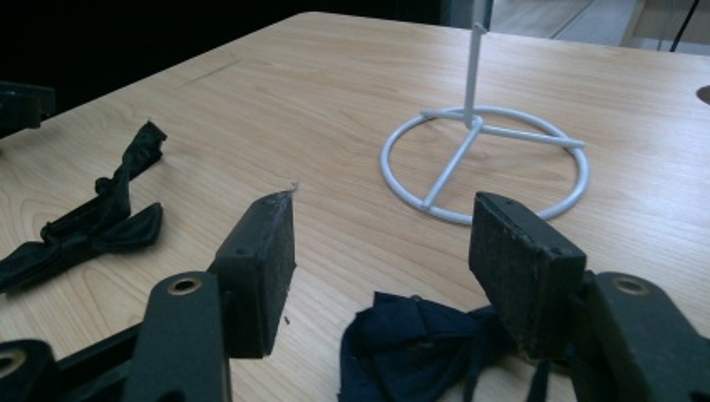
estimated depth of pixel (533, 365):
150 mm.
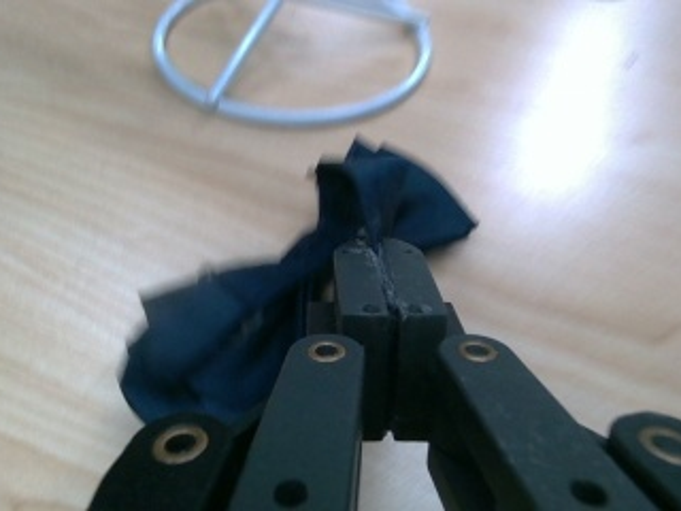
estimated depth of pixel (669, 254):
168 mm.
